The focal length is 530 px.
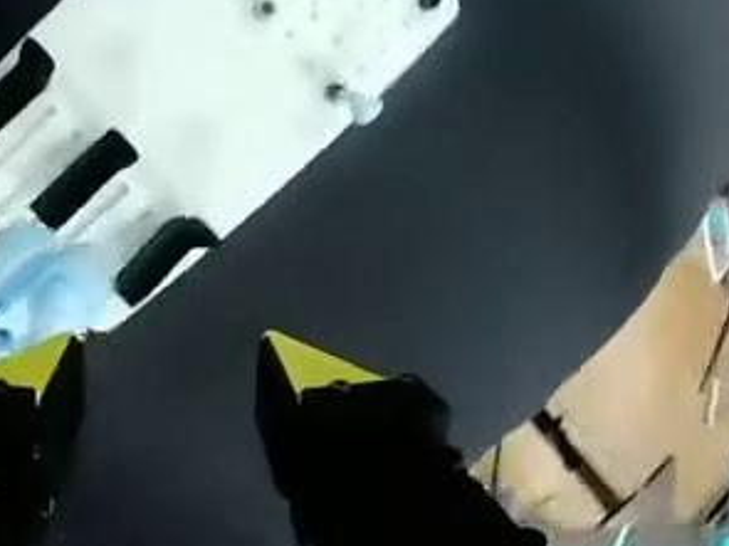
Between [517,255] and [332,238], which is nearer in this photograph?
[332,238]

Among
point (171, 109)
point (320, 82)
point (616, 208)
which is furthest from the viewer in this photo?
point (616, 208)

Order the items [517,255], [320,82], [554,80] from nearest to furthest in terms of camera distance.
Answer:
[320,82] < [554,80] < [517,255]

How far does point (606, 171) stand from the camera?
388 mm

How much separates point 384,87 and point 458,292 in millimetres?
153

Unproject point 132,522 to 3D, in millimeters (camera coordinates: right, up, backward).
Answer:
(-163, -211, -360)

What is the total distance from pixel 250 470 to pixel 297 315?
0.135m

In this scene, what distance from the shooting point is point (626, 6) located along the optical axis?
1.138ft

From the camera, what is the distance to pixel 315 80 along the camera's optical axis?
277 millimetres

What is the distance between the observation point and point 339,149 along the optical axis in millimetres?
301

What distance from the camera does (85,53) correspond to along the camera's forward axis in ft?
0.744

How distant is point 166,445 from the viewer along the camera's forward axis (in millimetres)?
340

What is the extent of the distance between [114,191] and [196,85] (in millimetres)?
75

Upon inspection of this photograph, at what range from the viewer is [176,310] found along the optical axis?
0.302 metres

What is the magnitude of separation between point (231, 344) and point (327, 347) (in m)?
0.064

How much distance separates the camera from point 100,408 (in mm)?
312

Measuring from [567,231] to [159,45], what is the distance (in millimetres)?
320

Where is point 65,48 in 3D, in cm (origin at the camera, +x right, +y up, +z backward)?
(-15.3, 11.6, -22.2)

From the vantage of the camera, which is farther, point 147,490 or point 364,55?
point 147,490

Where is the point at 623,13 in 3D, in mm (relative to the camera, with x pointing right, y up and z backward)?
(225, 181, -348)

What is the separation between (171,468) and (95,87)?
27.0 cm

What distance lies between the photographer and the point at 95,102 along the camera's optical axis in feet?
0.782

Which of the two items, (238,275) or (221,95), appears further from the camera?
(238,275)
